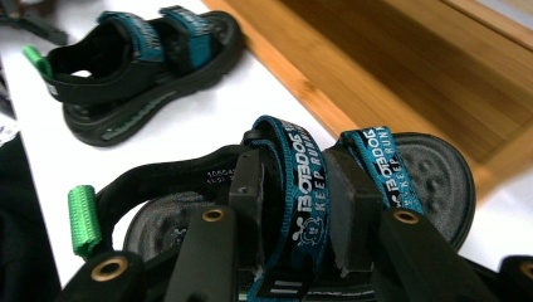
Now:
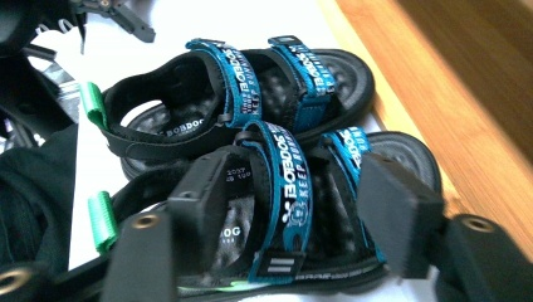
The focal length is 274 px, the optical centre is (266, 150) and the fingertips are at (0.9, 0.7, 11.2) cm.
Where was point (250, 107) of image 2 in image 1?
[152, 44]
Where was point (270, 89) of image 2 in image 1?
[168, 45]
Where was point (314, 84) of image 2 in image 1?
[194, 26]
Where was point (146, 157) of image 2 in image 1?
[86, 101]
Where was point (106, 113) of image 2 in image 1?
[50, 65]
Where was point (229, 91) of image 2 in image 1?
[135, 36]
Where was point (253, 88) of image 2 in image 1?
[151, 33]
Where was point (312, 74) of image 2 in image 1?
[191, 21]
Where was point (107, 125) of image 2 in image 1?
[52, 74]
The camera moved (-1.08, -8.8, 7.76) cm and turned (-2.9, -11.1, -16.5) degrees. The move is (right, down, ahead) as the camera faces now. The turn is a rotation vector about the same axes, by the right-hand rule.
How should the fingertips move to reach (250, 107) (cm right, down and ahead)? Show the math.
Match in image 1: (152, 44)
Lens distortion: small
Without the rotation = (152, 44) rotated by (2.9, 11.1, 16.5) degrees = (243, 13)
Shift in y = 13 - 107 = -94 px
Pixels from centre = 13 - 150 = -137 px
Depth = (focal length * move down - pixels from centre * move ahead) / shift = (274 * (-8.8) - (-137) * 7.76) / (-94) = (-2411.2 - (-1063.12)) / (-94) = -1348.08 / (-94) = 14.3 cm
Right of the camera = (x - centre x) * depth / focal length = (250 - 266) * 14.3 / 274 = -0.8 cm
Down from the camera = (y - centre y) * depth / focal length = (107 - 150) * 14.3 / 274 = -2.2 cm
From the fingertips = (right, down, depth) - fingertips = (-0.8, -2.2, 14.3) - (0.9, 0.7, 11.2) = (-1.7, -2.9, 3.1) cm
Would closing now pinch that exact spot? no
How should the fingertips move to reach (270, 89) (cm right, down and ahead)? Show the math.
Match in image 1: (168, 45)
Lens distortion: small
Without the rotation = (168, 45) rotated by (2.9, 11.1, 16.5) degrees = (257, 17)
Shift in y = 17 - 89 = -72 px
Pixels from centre = 17 - 150 = -133 px
Depth = (focal length * move down - pixels from centre * move ahead) / shift = (274 * (-8.8) - (-133) * 7.76) / (-72) = (-2411.2 - (-1032.08)) / (-72) = -1379.12 / (-72) = 19.2 cm
Right of the camera = (x - centre x) * depth / focal length = (270 - 266) * 19.2 / 274 = 0.3 cm
Down from the camera = (y - centre y) * depth / focal length = (89 - 150) * 19.2 / 274 = -4.3 cm
From the fingertips = (right, down, depth) - fingertips = (0.3, -4.3, 19.2) - (0.9, 0.7, 11.2) = (-0.6, -5.0, 8.0) cm
Would closing now pinch that exact spot? no
